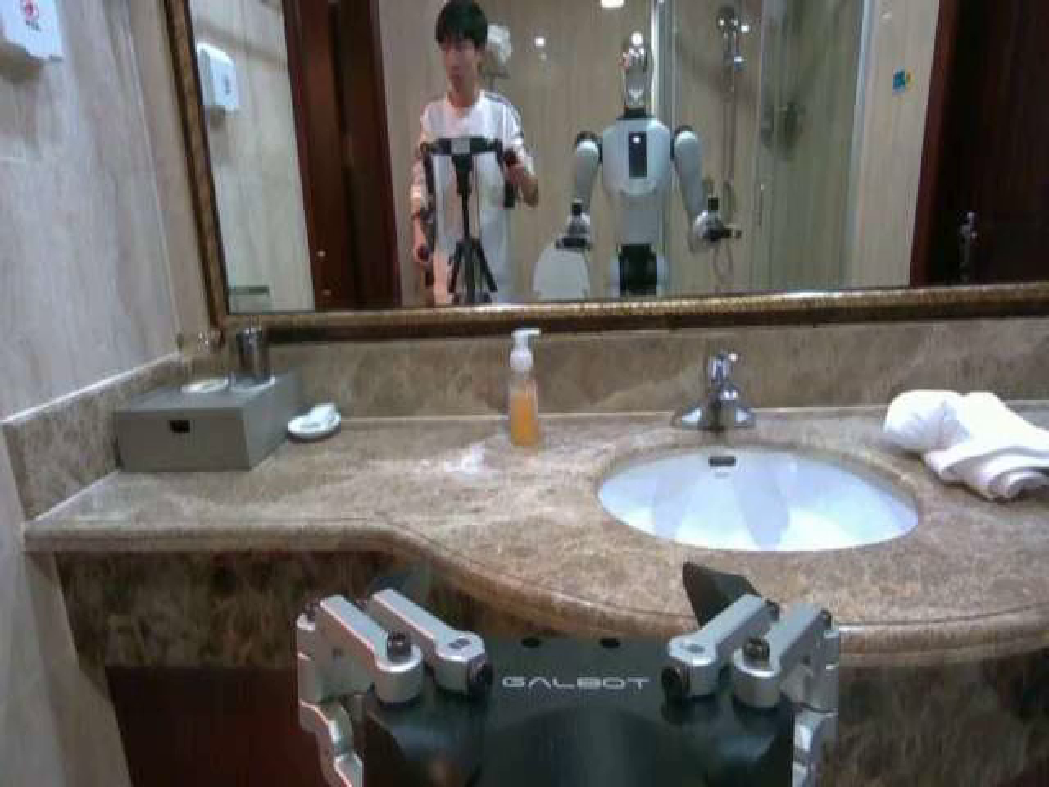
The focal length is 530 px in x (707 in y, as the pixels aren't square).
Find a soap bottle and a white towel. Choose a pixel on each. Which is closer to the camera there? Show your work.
Soap bottle: at (522, 392), depth ≈ 93.3 cm
White towel: at (971, 438), depth ≈ 70.9 cm
Compare the depths: 70.9 < 93.3
Closer to the camera: white towel
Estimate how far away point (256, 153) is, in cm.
136.0
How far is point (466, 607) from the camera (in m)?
0.695
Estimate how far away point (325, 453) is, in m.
0.956
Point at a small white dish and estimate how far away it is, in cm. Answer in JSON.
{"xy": [318, 425], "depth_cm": 100.6}
